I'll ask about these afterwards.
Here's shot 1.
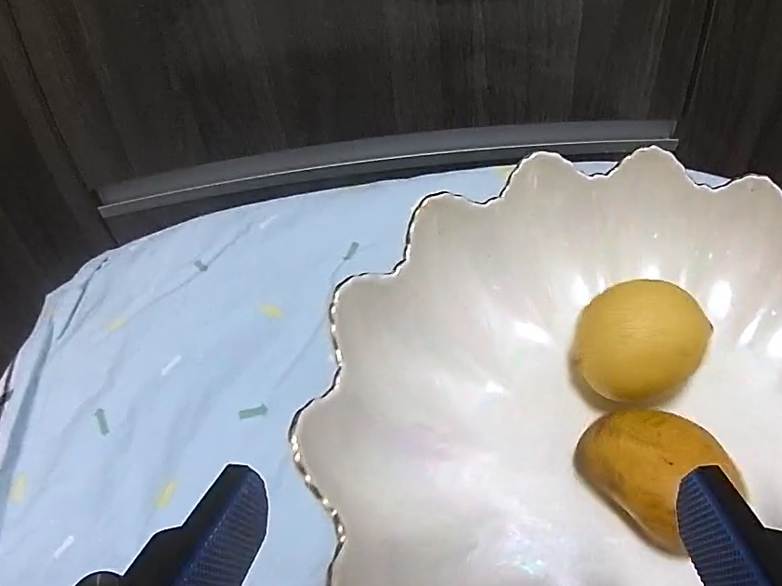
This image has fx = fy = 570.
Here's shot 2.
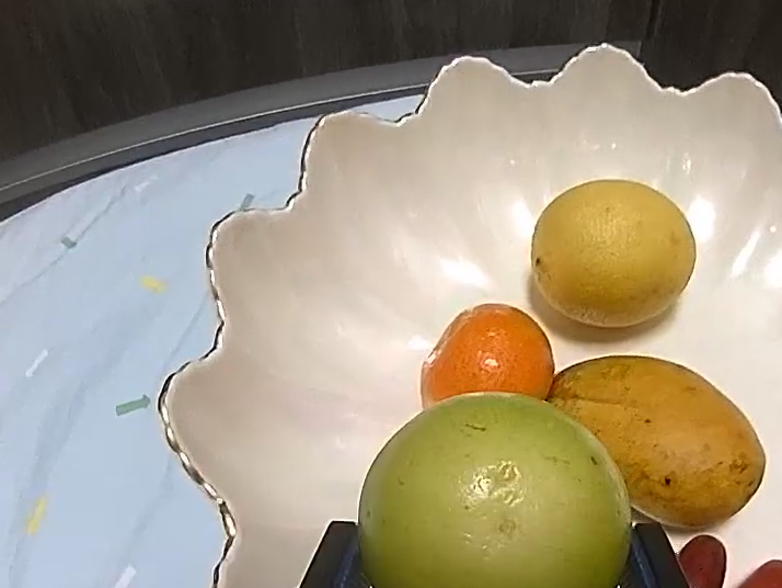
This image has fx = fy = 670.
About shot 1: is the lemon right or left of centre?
right

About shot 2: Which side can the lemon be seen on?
right

